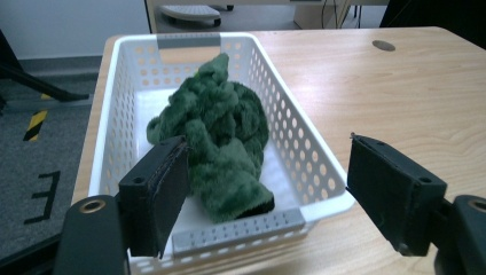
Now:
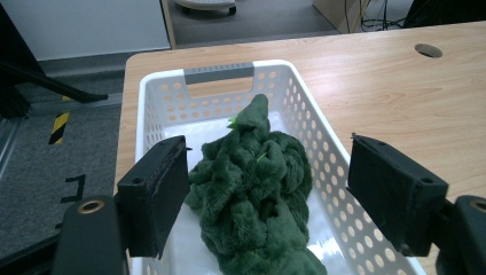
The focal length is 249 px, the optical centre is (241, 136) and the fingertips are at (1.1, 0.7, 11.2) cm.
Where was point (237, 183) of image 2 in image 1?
[192, 103]
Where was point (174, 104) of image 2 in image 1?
[147, 69]
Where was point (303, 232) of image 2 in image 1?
[255, 166]
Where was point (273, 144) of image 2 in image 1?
[227, 83]
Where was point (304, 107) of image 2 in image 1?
[265, 74]
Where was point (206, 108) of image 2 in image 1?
[178, 75]
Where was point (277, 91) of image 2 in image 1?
[243, 62]
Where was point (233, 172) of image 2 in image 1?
[189, 96]
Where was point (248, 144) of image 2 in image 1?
[205, 82]
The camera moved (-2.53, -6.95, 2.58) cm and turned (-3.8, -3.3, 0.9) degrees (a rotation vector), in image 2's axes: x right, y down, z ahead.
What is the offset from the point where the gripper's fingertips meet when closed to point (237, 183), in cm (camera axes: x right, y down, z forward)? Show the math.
Same point in image 1: (192, 103)
Lens distortion: small
Corrected for the turn = (192, 103) rotated by (3.8, 3.3, -0.9) degrees = (206, 87)
Shift in y = 87 - 183 = -96 px
Pixels from centre = 87 - 136 = -49 px
Depth = (focal length * move down - pixels from centre * move ahead) / shift = (249 * (-6.95) - (-49) * 2.58) / (-96) = (-1730.55 - (-126.42)) / (-96) = -1604.13 / (-96) = 16.7 cm
Right of the camera = (x - centre x) * depth / focal length = (237 - 241) * 16.7 / 249 = -0.3 cm
Down from the camera = (y - centre y) * depth / focal length = (183 - 136) * 16.7 / 249 = 3.2 cm
From the fingertips = (right, down, depth) - fingertips = (-0.3, 3.2, 16.7) - (1.1, 0.7, 11.2) = (-1.4, 2.5, 5.5) cm
Between the fingers? no
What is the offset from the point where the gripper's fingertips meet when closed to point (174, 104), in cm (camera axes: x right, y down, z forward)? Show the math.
Same point in image 1: (147, 69)
Lens distortion: small
Corrected for the turn = (147, 69) rotated by (3.8, 3.3, -0.9) degrees = (160, 54)
Shift in y = 54 - 104 = -50 px
Pixels from centre = 54 - 136 = -82 px
Depth = (focal length * move down - pixels from centre * move ahead) / shift = (249 * (-6.95) - (-82) * 2.58) / (-50) = (-1730.55 - (-211.56)) / (-50) = -1518.99 / (-50) = 30.4 cm
Right of the camera = (x - centre x) * depth / focal length = (174 - 241) * 30.4 / 249 = -8.2 cm
Down from the camera = (y - centre y) * depth / focal length = (104 - 136) * 30.4 / 249 = -3.9 cm
From the fingertips = (right, down, depth) - fingertips = (-8.2, -3.9, 30.4) - (1.1, 0.7, 11.2) = (-9.3, -4.6, 19.2) cm
Between the fingers? no
